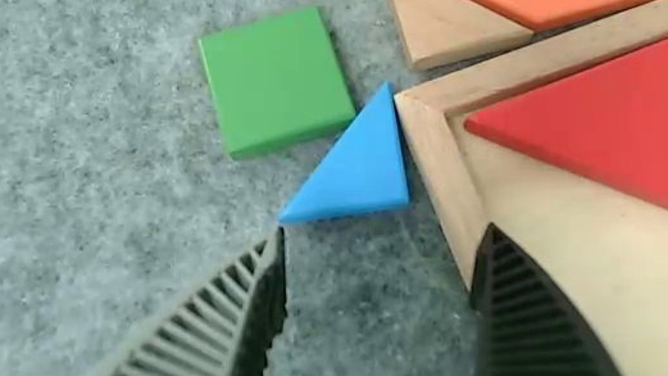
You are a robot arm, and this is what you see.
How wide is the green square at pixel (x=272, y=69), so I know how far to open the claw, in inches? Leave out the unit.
1.2
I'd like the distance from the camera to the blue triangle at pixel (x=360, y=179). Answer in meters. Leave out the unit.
0.131
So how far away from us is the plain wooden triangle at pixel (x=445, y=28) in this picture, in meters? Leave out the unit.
0.147
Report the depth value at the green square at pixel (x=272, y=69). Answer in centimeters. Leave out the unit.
14.1
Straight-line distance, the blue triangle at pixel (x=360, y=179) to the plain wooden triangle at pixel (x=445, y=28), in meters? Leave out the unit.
0.047
